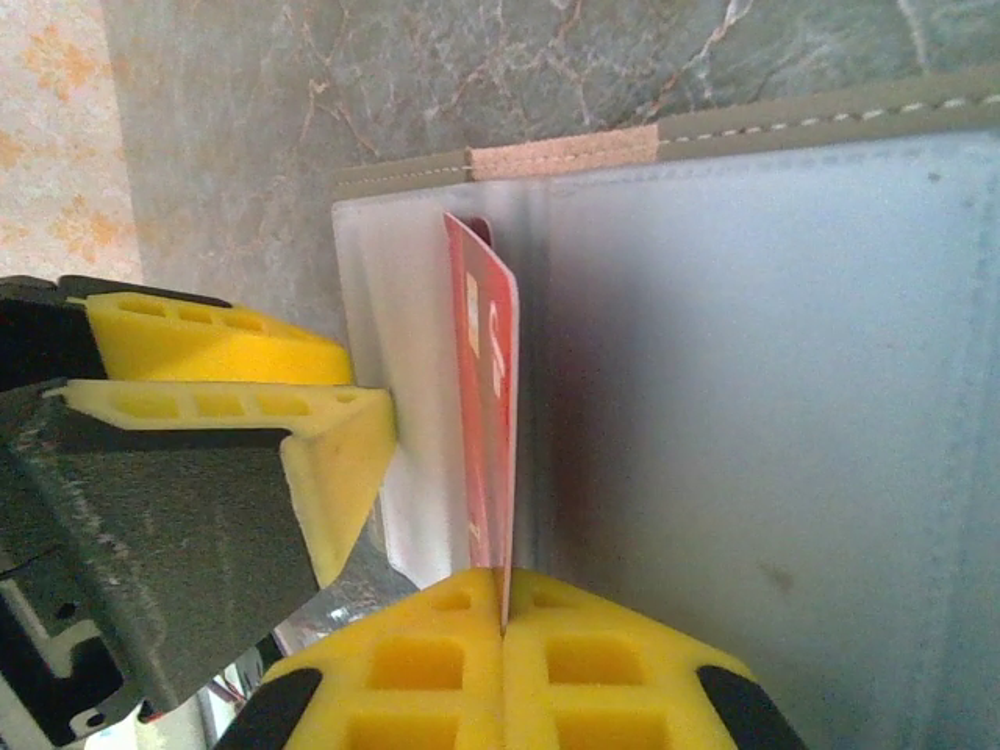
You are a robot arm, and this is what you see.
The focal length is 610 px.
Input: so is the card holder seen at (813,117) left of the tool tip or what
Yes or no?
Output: No.
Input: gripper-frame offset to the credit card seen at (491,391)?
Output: 0.2 centimetres to the left, 3.3 centimetres up and 0.6 centimetres forward.
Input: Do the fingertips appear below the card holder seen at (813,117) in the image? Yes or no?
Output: Yes.
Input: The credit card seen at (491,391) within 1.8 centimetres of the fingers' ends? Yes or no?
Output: No.
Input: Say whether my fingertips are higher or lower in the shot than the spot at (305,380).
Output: Lower.
